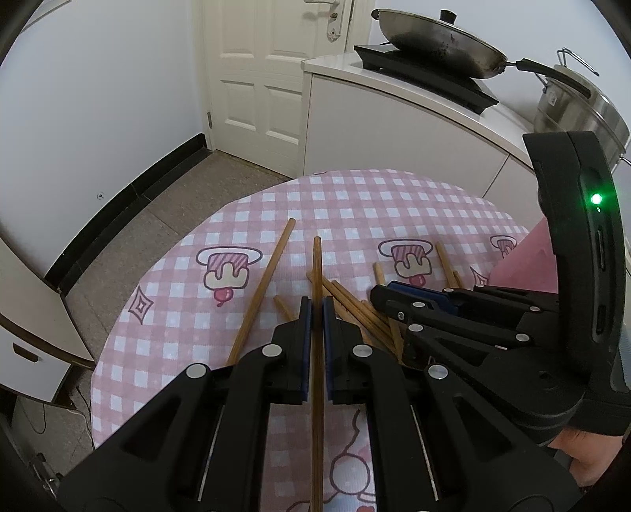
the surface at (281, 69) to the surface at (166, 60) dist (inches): 26.5
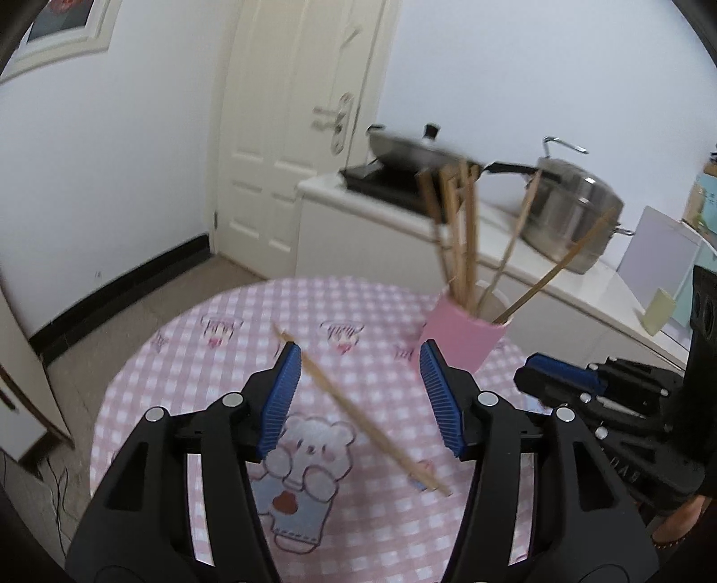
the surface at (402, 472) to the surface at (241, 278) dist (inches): 58.6
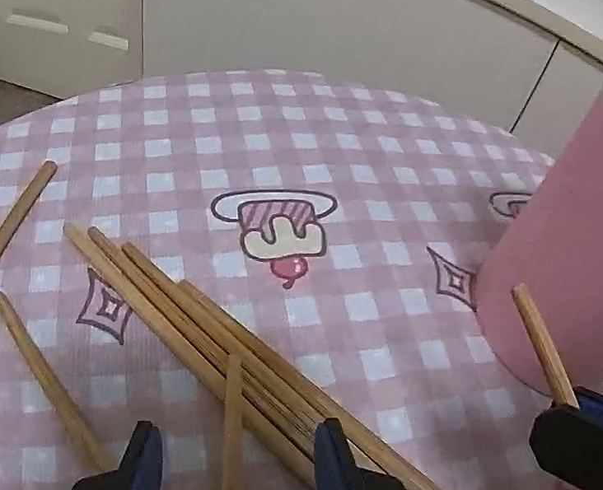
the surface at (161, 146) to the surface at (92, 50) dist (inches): 45.3
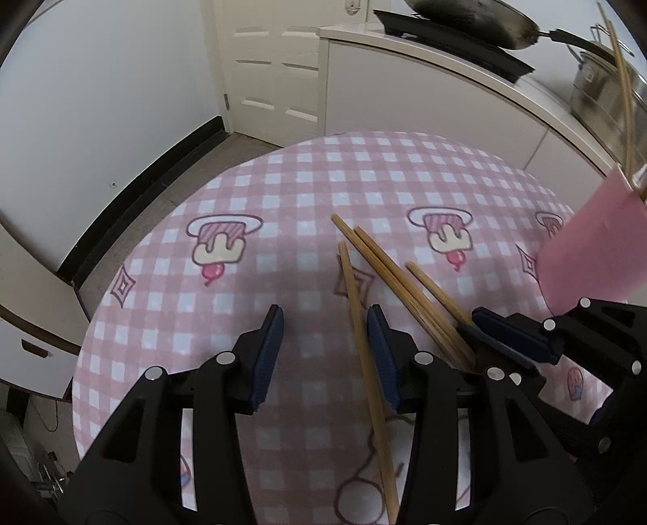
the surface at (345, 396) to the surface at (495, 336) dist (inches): 3.2
